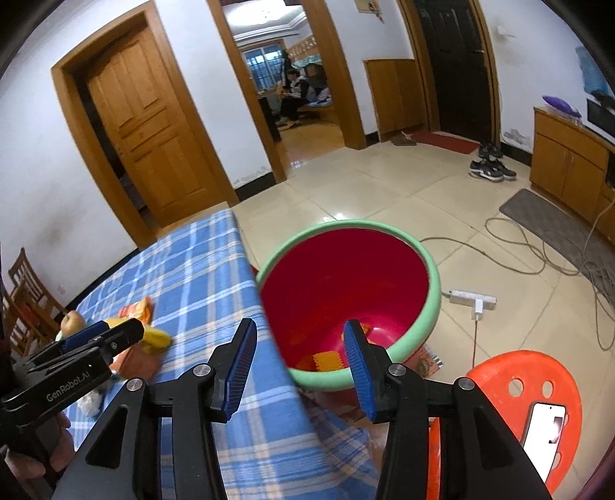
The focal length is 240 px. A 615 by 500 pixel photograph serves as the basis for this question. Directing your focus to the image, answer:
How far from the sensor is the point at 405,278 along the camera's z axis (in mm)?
334

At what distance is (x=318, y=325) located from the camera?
45.6 cm

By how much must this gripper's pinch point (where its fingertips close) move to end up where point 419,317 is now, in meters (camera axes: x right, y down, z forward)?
(0.106, 0.013, 0.066)

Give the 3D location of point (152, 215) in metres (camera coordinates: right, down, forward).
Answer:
(-1.656, -0.529, 2.207)

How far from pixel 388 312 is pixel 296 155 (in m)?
2.415

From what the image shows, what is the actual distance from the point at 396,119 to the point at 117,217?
2770mm

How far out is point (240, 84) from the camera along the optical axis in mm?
1358

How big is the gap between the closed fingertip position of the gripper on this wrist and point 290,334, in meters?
0.287

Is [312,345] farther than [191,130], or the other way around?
[191,130]

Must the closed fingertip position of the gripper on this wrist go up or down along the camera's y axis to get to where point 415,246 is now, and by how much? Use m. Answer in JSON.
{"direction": "up", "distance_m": 0.058}

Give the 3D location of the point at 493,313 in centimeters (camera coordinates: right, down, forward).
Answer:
(68.4, 17.8, 63.5)

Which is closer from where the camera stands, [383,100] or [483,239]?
[483,239]

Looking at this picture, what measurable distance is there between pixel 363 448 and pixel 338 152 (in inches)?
93.80

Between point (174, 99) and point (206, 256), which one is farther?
point (174, 99)

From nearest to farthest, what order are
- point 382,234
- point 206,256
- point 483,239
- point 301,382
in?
point 301,382, point 382,234, point 206,256, point 483,239

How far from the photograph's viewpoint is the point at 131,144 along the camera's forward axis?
4.973 feet

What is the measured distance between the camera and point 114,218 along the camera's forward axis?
4.800 feet

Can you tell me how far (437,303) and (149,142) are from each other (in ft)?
7.418

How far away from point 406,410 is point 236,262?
314mm

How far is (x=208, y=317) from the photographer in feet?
0.901

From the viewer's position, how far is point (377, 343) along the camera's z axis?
0.449 meters

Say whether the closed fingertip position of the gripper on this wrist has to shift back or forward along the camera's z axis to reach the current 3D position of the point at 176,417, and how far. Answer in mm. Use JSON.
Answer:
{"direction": "back", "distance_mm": 79}

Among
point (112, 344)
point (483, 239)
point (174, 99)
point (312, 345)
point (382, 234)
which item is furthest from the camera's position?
point (174, 99)

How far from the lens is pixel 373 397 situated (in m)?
0.067

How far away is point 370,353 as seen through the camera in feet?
0.282

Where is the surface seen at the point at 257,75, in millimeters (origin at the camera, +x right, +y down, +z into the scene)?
(-956, -3999, 3817)

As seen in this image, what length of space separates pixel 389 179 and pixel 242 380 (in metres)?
1.681
